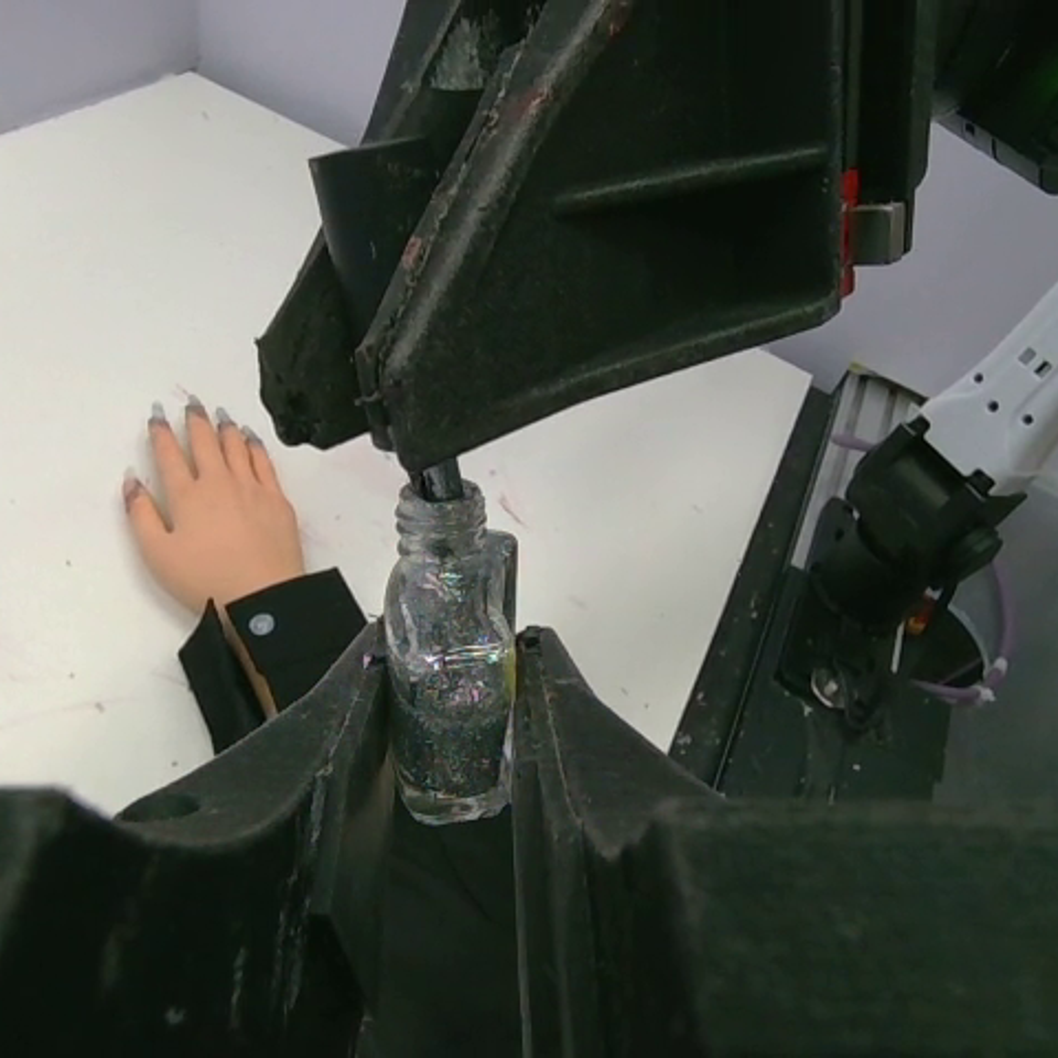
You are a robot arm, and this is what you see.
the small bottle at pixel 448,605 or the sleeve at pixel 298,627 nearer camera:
small bottle
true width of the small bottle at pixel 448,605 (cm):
1.8
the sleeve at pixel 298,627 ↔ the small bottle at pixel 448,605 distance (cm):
32.6
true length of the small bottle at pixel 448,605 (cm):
4.8
